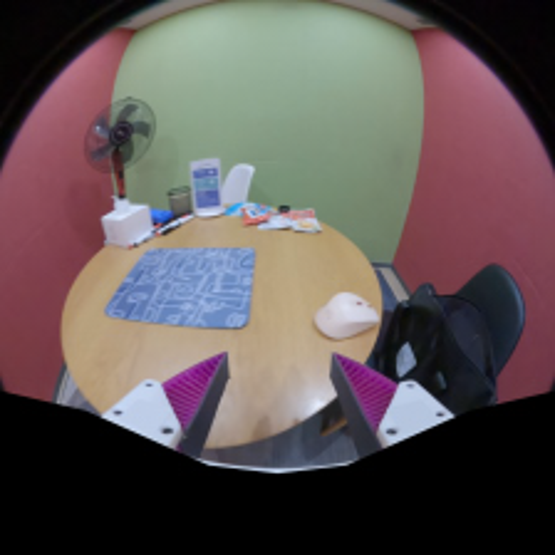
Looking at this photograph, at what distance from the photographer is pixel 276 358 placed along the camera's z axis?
29.5cm

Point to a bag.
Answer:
(459, 335)

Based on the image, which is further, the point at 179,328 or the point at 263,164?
the point at 263,164

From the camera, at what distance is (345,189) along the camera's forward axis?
1404 millimetres

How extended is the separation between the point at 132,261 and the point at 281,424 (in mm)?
511

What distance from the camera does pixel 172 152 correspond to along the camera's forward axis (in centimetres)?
118.5

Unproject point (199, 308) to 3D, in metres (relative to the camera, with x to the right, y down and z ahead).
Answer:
(-0.136, 0.055, 0.358)

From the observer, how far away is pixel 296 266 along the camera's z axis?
48.2 cm

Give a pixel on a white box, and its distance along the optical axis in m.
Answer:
[125,224], 0.488 m

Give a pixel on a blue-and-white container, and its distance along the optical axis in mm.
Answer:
(206,187), 643 mm

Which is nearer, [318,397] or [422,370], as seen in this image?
[318,397]

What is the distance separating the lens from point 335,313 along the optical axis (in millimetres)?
325

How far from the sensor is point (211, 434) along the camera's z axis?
0.641ft

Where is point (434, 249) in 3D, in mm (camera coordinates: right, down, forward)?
(1069, -190, 1181)

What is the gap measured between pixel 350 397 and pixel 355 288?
1.159 feet

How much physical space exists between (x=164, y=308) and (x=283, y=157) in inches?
50.10

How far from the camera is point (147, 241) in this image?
1.828 feet

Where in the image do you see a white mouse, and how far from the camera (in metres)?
[345, 315], 0.318 metres

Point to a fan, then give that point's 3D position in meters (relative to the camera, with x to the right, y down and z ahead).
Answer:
(120, 137), at (-0.800, -0.706, 0.676)

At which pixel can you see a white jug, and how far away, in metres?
(239, 184), 1.069 metres

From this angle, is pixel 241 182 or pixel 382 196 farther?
pixel 382 196

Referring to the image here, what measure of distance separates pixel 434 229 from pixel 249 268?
136.5 cm

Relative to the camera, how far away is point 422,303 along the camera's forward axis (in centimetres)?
46.6
